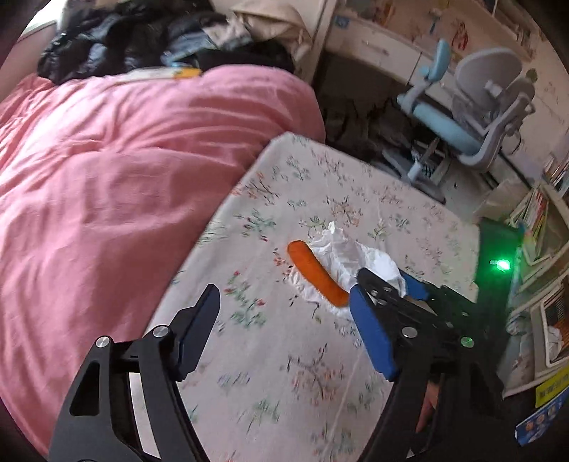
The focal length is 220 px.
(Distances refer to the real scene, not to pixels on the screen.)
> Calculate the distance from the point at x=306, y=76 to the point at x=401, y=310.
95.9 cm.
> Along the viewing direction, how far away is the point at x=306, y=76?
75.3 cm.
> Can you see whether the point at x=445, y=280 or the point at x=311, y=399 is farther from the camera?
The point at x=445, y=280.
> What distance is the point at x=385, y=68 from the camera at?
67.9 cm.
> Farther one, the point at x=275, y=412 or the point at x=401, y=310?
The point at x=275, y=412.
